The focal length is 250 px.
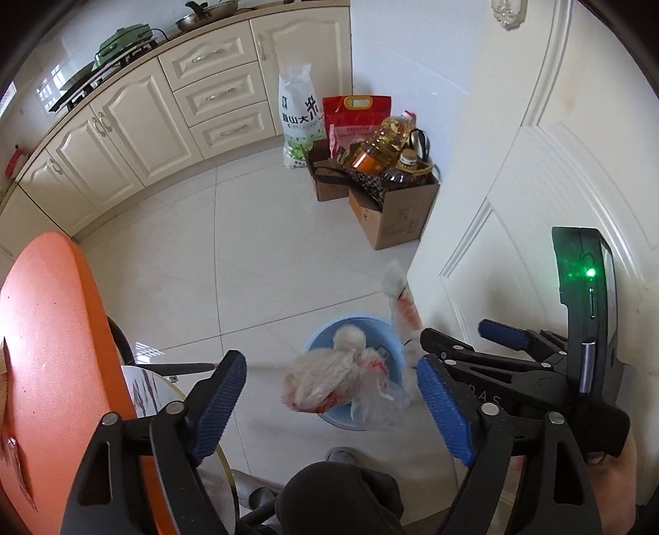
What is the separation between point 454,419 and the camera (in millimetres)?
71

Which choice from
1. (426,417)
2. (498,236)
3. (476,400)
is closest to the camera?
(476,400)

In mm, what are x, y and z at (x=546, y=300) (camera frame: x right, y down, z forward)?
(268, 11, 242)

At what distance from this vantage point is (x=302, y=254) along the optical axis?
909 mm

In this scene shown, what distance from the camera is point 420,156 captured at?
2.112ft

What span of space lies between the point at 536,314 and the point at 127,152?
155.6 cm

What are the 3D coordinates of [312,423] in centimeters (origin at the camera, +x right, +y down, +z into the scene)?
(-5.0, 38.1, 68.5)

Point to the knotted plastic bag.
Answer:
(329, 380)

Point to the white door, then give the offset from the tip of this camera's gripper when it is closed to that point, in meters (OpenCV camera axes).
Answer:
[535, 164], offset (0.233, -0.178, 0.071)

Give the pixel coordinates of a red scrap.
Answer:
(18, 473)

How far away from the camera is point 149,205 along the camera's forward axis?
1.115 m

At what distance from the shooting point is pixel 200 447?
0.063 meters

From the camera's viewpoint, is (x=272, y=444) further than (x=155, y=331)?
No

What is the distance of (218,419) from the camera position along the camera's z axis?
78 millimetres

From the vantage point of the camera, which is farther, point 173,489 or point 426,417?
point 426,417

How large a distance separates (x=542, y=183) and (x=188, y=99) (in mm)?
1235

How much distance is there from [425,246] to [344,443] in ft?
1.887

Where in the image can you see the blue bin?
(331, 335)

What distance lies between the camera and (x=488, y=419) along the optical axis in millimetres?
64

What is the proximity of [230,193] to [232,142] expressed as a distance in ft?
0.935

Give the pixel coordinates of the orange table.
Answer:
[57, 350]

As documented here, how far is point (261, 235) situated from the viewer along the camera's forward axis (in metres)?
0.956
